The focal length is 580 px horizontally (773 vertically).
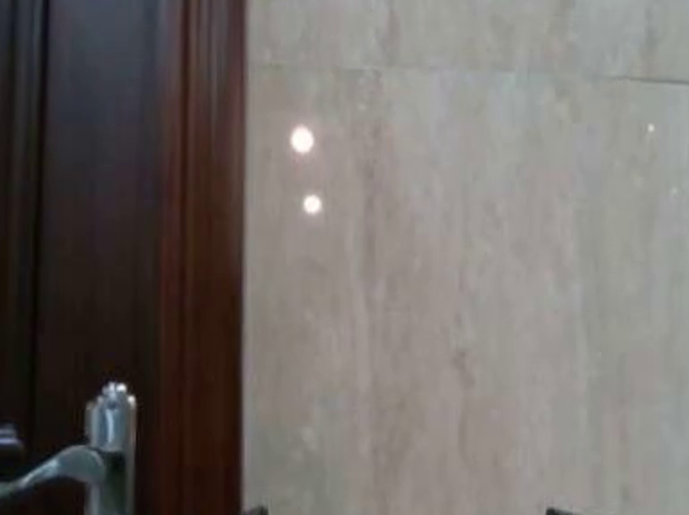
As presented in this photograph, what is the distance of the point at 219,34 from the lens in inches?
15.97

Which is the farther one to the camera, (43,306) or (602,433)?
(43,306)

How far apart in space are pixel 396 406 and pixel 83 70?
34.5 centimetres

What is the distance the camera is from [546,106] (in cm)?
42.1

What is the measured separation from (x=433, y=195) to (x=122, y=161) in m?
0.269

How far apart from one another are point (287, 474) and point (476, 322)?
15.1 centimetres

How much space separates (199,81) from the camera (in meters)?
0.404

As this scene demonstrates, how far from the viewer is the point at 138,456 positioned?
47.5 cm

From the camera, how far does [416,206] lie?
0.409 metres

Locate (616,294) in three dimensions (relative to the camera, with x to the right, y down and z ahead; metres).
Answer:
(0.194, 0.019, 0.403)

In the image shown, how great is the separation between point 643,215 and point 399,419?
0.683 ft

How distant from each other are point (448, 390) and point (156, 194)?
222 mm

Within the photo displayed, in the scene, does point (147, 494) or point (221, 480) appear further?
point (147, 494)

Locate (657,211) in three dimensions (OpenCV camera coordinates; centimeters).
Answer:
(22.7, -2.5, 41.2)

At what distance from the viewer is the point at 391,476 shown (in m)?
0.383

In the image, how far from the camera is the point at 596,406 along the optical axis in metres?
0.392

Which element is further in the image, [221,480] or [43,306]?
[43,306]

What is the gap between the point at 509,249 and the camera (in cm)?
40.6

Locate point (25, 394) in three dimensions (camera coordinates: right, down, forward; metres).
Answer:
(-0.260, 0.085, 0.483)

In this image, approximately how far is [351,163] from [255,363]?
0.404 feet

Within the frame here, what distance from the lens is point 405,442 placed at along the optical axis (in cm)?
38.6
